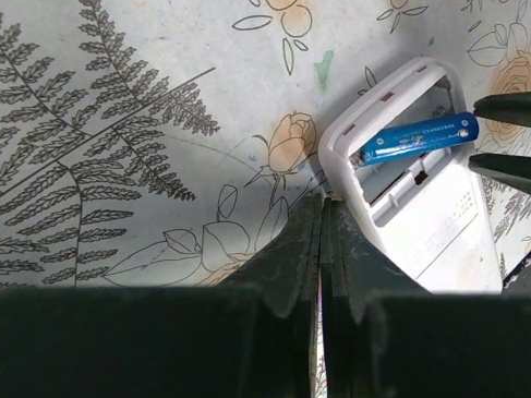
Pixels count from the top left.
Operator: How far ahead of the fingertips is the blue battery at pixel (x=422, y=136), measured along the gripper's pointing direction? Tell me briefly.
Robot: Estimated 0.7 in.
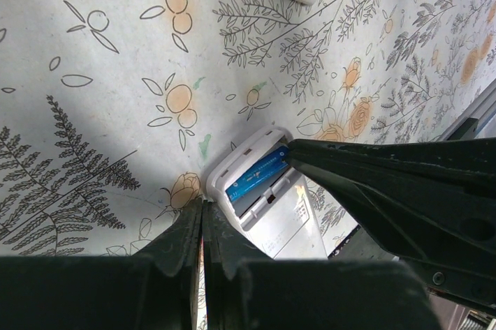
Operator: How far ahead of the fingertips is the blue battery at pixel (x=270, y=164), measured along the gripper's pointing direction? Tell me briefly.
Robot: Estimated 0.9 in.
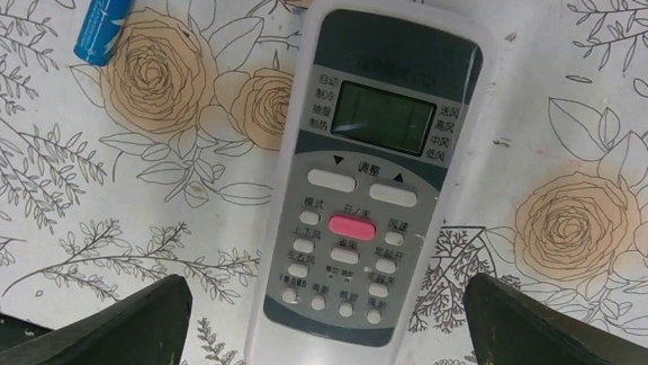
Operator: How far ahead of the fingertips is the remote control at pixel (x=393, y=63), measured along the gripper's pointing direction? Tell me briefly.
Robot: Estimated 1.5 in.
